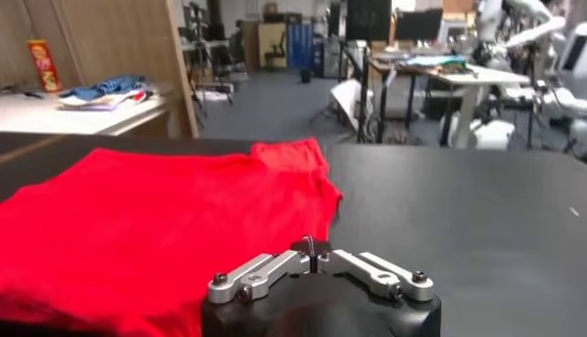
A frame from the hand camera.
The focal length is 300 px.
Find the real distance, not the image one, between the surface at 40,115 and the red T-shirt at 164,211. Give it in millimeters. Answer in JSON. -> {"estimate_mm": 901}
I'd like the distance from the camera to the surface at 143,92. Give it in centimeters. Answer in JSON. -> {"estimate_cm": 113.3}
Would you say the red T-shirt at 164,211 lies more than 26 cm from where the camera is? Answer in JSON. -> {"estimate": true}
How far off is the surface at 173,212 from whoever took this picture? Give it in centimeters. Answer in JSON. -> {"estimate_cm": 40.6}
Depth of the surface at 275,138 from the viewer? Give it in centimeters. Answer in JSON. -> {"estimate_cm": 324.2}
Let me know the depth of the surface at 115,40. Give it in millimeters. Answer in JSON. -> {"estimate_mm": 1392}
